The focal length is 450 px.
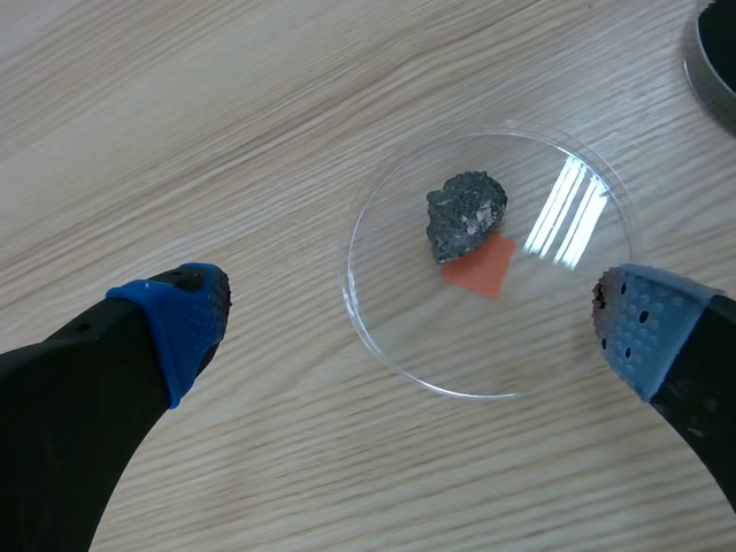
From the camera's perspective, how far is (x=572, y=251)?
0.139m

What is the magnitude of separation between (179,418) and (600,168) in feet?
0.552

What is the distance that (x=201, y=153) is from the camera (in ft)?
0.638

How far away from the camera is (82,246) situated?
20.2 cm

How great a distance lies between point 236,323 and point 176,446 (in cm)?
4.9

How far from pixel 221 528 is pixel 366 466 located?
2.17 inches

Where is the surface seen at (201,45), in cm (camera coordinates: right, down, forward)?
(-8.0, -11.3, 21.2)

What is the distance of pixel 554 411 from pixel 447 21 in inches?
5.82

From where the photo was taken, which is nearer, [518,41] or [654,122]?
[654,122]

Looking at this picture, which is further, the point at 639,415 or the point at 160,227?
the point at 160,227

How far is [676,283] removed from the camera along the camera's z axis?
83mm

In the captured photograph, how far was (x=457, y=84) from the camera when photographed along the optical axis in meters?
0.166

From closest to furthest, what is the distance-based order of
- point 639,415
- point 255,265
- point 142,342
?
point 142,342 → point 639,415 → point 255,265

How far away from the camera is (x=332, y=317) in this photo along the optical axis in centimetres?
15.7

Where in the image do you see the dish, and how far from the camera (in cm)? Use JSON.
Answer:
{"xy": [391, 328], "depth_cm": 15.0}

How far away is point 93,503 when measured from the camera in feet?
0.237

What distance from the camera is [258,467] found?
0.151 metres

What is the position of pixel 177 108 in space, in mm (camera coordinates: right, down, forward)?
(-89, -81, 206)
